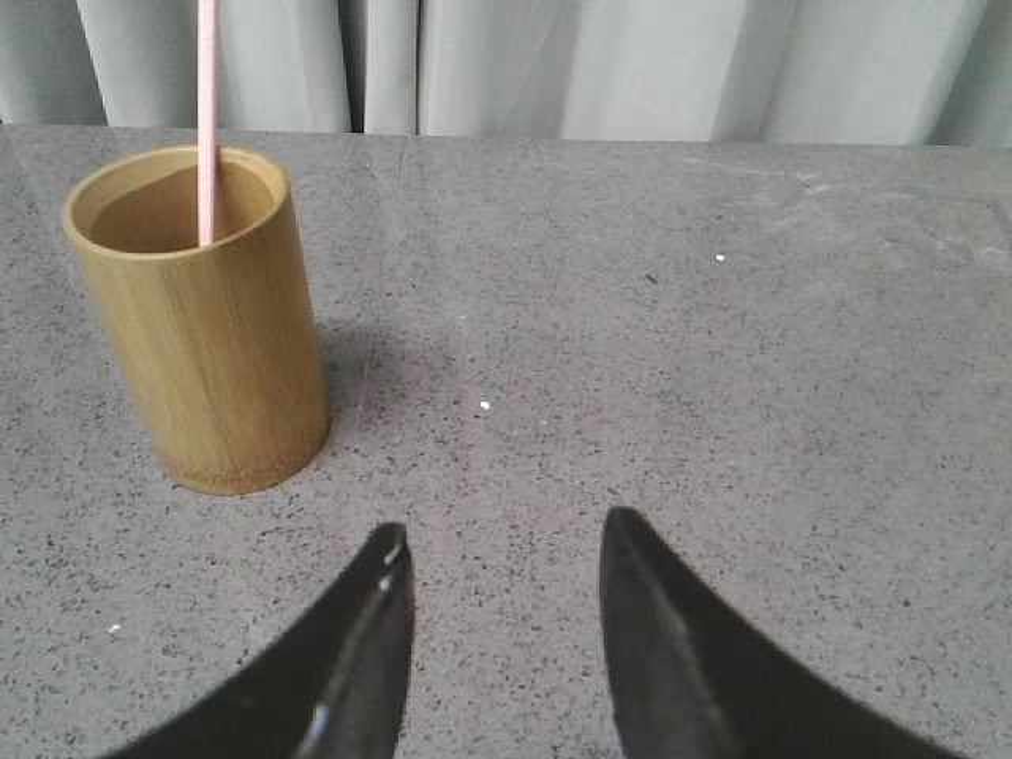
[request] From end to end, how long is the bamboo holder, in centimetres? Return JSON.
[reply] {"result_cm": 14.6}
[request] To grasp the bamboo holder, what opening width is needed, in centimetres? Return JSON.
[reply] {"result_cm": 7.5}
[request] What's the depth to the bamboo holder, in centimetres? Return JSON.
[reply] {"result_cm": 27.9}
